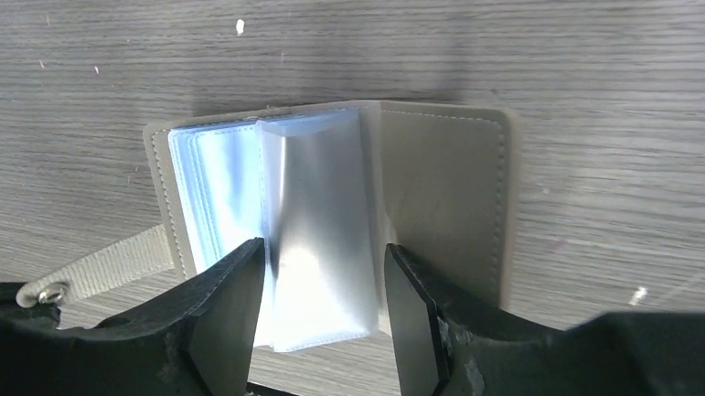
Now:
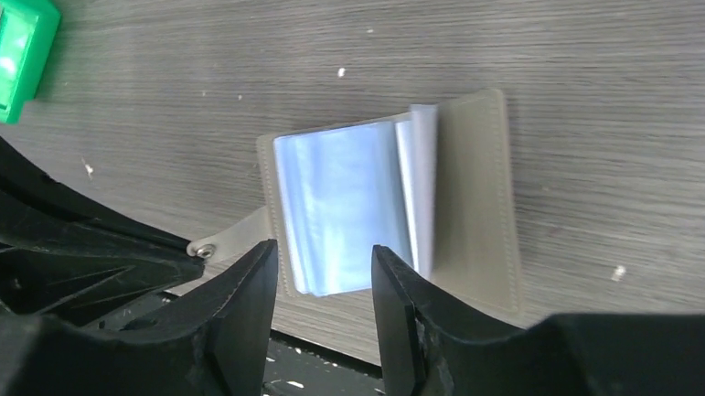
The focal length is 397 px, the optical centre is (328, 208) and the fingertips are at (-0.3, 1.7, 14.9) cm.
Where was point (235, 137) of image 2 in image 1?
[102, 129]
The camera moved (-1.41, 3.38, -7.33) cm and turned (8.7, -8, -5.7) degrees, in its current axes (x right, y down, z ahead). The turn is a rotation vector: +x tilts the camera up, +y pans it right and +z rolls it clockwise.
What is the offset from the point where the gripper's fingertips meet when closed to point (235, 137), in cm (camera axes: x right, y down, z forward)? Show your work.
Same point in image 1: (102, 129)
Lens distortion: small
Corrected for the turn = (102, 129) rotated by (-8.7, 8, 5.7) degrees = (179, 176)
Shift in x = 179 - 235 = -56 px
Pixels from centre = 179 - 328 = -149 px
Depth = (focal length * move right - pixels from centre * move ahead) / shift = (397 * (-1.41) - (-149) * (-7.33)) / (-56) = (-559.77 - 1092.17) / (-56) = -1651.94 / (-56) = 29.5 cm
Right of the camera = (x - centre x) * depth / focal length = (235 - 328) * 29.5 / 397 = -6.9 cm
Down from the camera = (y - centre y) * depth / focal length = (137 - 208) * 29.5 / 397 = -5.3 cm
From the fingertips = (right, down, depth) - fingertips = (-6.9, -5.3, 29.5) - (-0.3, 1.7, 14.9) = (-6.6, -7.0, 14.6) cm
Is that point where the fingertips would close? no
